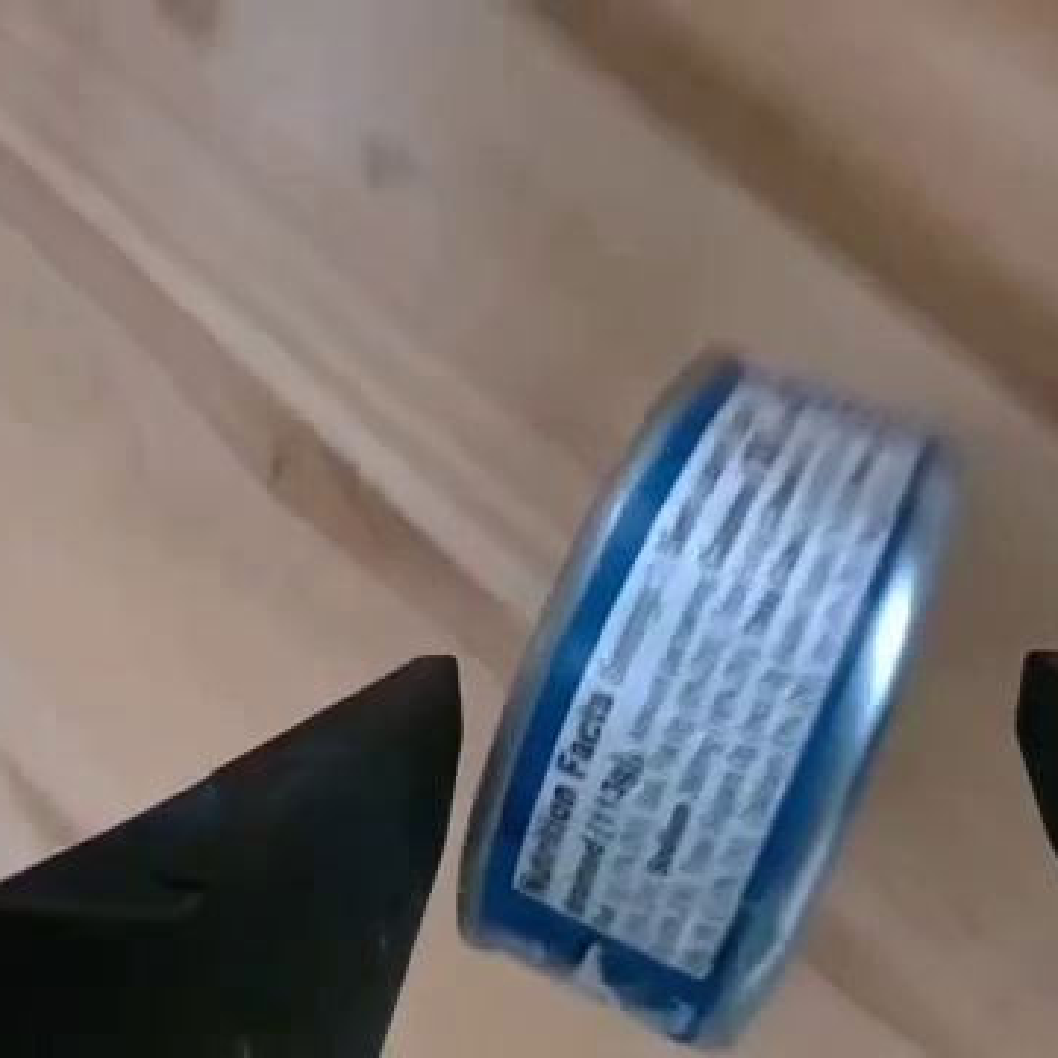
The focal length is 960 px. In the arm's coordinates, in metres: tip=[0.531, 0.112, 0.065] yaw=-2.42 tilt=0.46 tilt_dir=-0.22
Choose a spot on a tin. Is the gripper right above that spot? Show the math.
Tin: pixel (715, 692)
Spot straight below the gripper: (755, 692)
Error right in the picture ≈ -0.002 m
Error up in the picture ≈ 0.003 m
Picture right, in the arm's axes = (cos(yaw), sin(yaw)) = (cos(-2.42), sin(-2.42)) = (-0.751, -0.661)
Picture up, in the arm's axes = (-sin(yaw), cos(yaw)) = (0.661, -0.751)
Move = error right * picture right + error up * picture up = -0.002 * (-0.751, -0.661) + 0.003 * (0.661, -0.751) = (0.003, -0.001) m
Goal = tip + move = (0.531, 0.112) + (0.003, -0.001) = (0.534, 0.111) m
Distance to move = sqrt(0.003^2 + (-0.001)^2) = 0.003 m
Lined up (within 0.02 m)? 0.003 < 0.02, so yes
